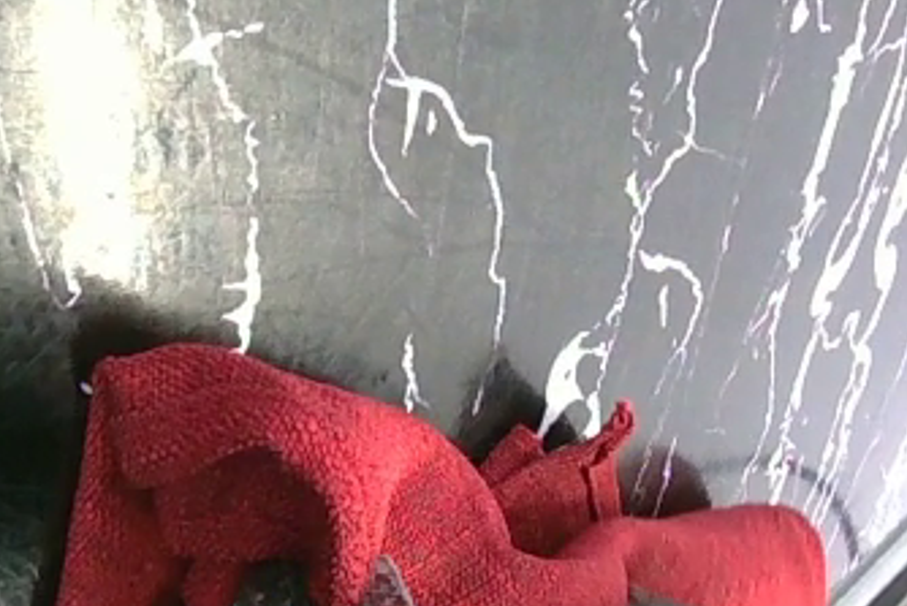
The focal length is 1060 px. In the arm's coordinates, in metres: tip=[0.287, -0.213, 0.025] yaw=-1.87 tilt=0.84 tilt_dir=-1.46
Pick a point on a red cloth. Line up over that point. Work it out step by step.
Red cloth: pixel (224, 463)
Where the gripper would land: (261, 522)
Error right in the picture ≈ -0.017 m
Error up in the picture ≈ 0.026 m
Picture right, in the arm's axes = (cos(yaw), sin(yaw)) = (cos(-1.87), sin(-1.87)) = (-0.295, -0.956)
Picture up, in the arm's axes = (-sin(yaw), cos(yaw)) = (0.956, -0.295)
Move = error right × picture right + error up × picture up = -0.017 × (-0.295, -0.956) + 0.026 × (0.956, -0.295) = (0.030, 0.009) m
Target = tip + move = (0.287, -0.213) + (0.030, 0.009) = (0.317, -0.204) m
Distance to move = √(0.030² + 0.009²) = 0.031 m
Already lined up (within 0.02 m)? 0.031 ≥ 0.02, so no
